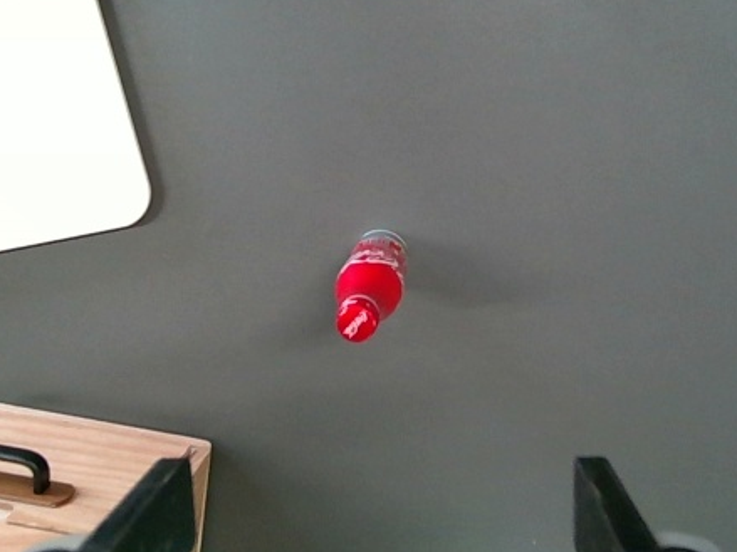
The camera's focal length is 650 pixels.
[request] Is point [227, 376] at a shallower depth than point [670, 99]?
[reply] no
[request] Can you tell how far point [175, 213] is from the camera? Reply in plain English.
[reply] Roughly 0.616 metres from the viewpoint.
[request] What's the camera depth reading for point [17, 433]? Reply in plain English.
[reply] I'd say 0.644 metres.
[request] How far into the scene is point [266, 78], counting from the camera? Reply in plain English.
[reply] The depth is 0.577 metres.
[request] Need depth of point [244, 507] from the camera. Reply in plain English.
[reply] Point [244, 507] sits about 0.689 metres away.
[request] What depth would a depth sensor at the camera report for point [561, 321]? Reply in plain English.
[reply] Looks like 0.609 metres.
